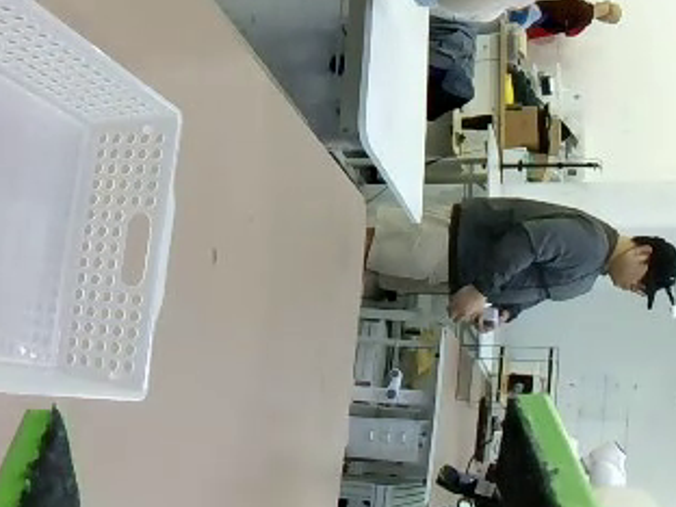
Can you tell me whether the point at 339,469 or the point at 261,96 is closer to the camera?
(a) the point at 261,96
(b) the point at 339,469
a
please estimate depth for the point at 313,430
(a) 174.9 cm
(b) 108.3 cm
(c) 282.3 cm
b
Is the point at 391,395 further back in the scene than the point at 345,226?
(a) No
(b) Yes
b
